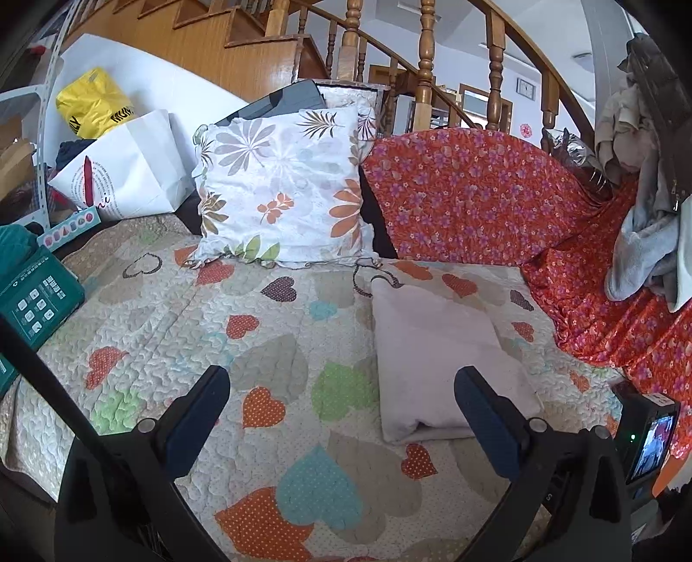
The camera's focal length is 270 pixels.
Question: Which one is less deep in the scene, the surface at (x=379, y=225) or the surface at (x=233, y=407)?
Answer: The nearer one is the surface at (x=233, y=407).

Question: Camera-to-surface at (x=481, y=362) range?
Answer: The depth is 31.5 cm.

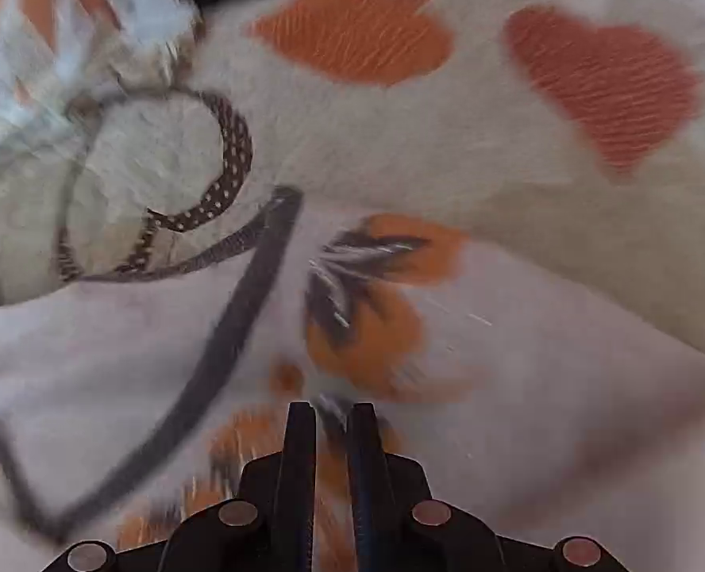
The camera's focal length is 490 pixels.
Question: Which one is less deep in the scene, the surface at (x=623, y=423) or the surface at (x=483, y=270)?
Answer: The nearer one is the surface at (x=623, y=423).

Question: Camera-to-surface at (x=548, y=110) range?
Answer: The depth is 16.2 cm.

